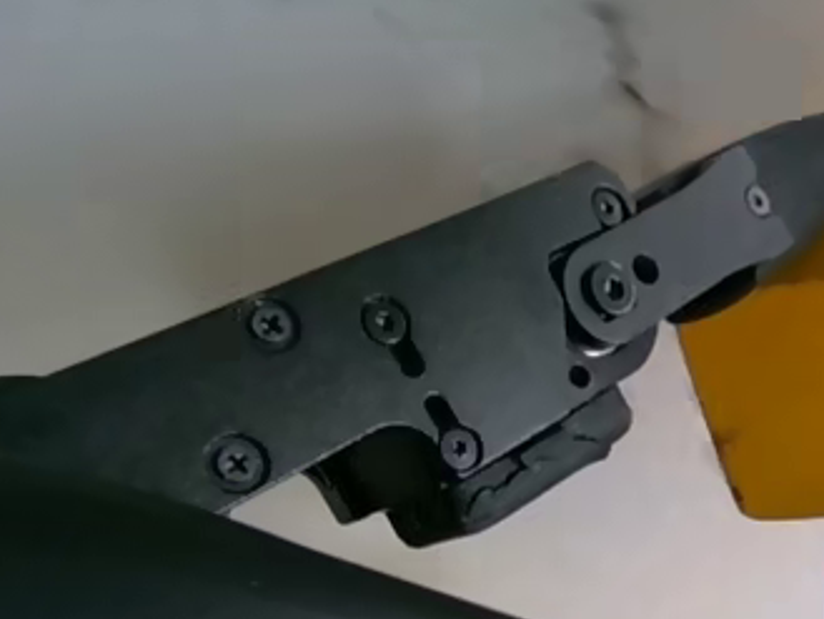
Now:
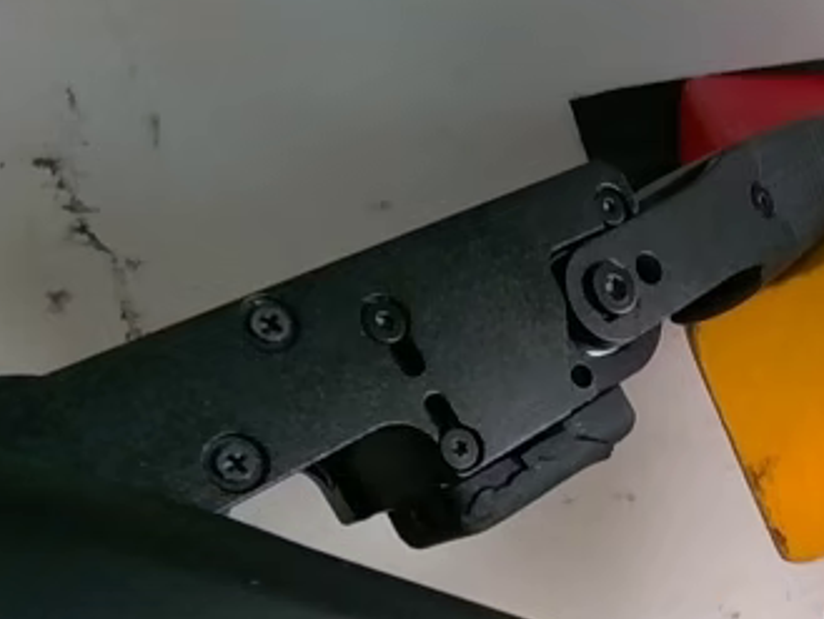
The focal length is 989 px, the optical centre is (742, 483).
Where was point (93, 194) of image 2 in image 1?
[646, 42]
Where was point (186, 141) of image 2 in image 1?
out of view
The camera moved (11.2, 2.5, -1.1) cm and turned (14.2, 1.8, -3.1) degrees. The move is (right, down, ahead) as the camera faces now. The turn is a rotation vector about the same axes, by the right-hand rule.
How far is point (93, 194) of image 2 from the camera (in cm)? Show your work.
Match in image 1: (646, 42)
Lens distortion: too large to triangulate
Depth: about 19.8 cm
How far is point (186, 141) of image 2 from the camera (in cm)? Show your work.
Match in image 1: out of view, so can't triangulate
Depth: about 19.5 cm
